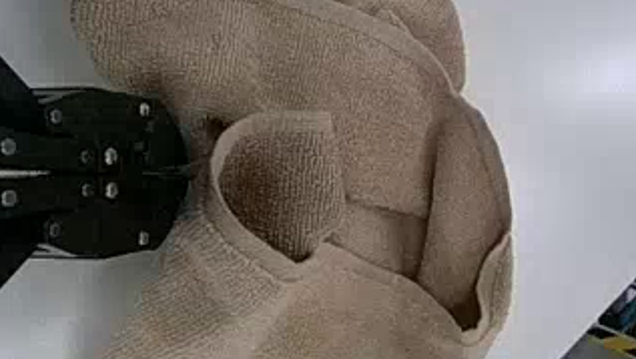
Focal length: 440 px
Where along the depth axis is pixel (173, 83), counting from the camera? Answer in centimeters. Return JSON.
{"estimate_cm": 19.5}
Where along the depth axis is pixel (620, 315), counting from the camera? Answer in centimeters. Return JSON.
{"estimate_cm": 218.2}
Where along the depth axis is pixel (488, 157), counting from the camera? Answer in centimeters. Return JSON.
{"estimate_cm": 24.0}
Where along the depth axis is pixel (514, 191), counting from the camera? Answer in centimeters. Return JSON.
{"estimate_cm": 36.3}
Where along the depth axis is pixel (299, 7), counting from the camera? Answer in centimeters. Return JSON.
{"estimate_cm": 20.2}
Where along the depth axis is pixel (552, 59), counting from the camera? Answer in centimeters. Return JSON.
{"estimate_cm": 35.1}
